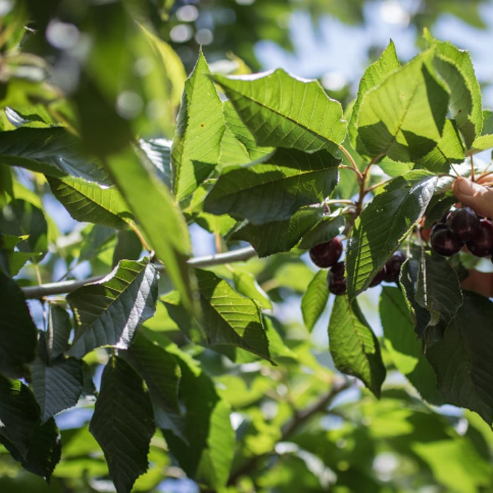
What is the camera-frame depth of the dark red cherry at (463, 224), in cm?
63.2
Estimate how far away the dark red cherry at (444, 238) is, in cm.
63.8
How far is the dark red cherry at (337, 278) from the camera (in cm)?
65.7
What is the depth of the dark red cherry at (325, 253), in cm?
65.3
